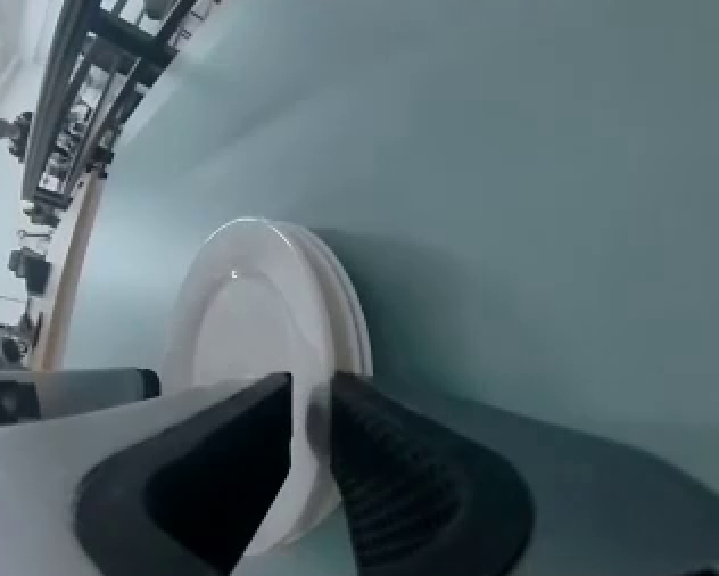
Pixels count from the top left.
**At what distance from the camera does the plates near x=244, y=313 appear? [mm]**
163 millimetres from the camera.

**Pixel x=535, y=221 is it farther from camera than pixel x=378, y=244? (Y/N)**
N.

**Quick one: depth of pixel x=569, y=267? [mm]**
100 millimetres from the camera.

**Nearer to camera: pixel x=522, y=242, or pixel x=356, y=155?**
Pixel x=522, y=242 is in front.

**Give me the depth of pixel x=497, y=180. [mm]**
I'd estimate 117 millimetres.

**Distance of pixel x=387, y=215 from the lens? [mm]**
Maybe 144 millimetres.

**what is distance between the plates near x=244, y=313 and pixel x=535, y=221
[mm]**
~131 millimetres

